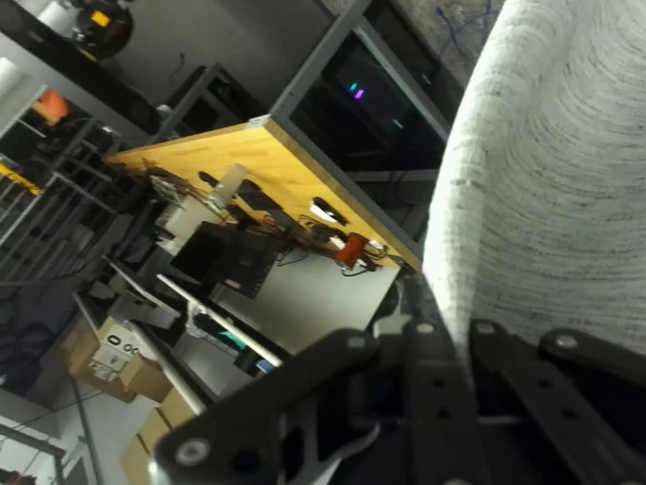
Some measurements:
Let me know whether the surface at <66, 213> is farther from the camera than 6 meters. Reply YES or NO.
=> NO
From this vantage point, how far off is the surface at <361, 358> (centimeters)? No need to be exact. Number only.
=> 12
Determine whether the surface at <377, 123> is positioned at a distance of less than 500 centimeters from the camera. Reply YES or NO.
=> YES
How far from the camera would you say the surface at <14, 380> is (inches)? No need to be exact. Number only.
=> 160
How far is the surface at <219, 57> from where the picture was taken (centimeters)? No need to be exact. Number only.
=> 283
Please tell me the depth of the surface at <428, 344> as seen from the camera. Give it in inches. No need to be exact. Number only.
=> 5
